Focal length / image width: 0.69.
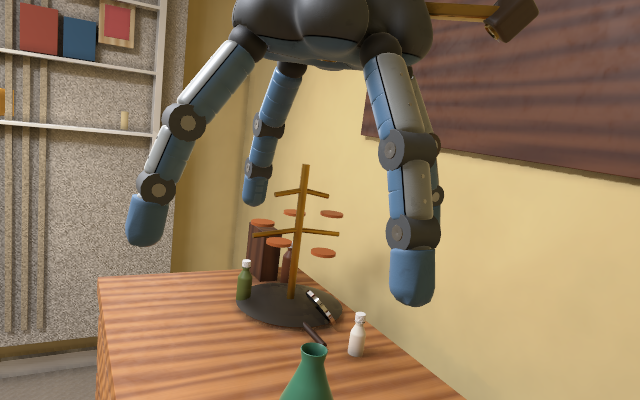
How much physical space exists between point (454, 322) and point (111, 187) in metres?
1.67

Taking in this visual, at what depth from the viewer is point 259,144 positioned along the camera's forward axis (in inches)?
15.13

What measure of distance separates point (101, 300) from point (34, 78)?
1.22 m

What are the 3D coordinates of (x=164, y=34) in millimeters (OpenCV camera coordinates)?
(-694, -739, 2006)

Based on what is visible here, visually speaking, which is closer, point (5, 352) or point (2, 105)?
point (2, 105)

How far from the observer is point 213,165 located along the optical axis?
245.1 cm

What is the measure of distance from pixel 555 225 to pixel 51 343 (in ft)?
7.74

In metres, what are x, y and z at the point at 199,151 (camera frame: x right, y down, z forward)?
(-0.643, -0.259, 2.399)

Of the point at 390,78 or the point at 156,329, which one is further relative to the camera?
the point at 156,329

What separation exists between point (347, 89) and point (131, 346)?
106.3cm

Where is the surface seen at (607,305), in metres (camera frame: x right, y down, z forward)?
(0.518, 0.190, 0.809)

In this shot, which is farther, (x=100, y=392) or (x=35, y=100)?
(x=35, y=100)

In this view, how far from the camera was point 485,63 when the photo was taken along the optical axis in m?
1.03

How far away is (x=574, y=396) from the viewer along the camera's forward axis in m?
0.86

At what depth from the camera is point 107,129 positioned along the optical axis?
6.618 feet

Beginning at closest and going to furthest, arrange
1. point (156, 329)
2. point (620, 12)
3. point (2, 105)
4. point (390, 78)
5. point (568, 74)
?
point (390, 78) < point (620, 12) < point (568, 74) < point (156, 329) < point (2, 105)

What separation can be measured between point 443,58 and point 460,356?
74.9 cm

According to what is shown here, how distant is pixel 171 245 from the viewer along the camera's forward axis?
7.503ft

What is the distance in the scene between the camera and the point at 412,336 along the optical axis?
4.132ft

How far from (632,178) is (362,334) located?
61.2 centimetres

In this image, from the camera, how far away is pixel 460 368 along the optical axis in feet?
3.62

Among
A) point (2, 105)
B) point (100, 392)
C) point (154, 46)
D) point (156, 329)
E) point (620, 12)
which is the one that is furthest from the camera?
point (154, 46)

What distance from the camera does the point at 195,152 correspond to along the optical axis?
2390 mm
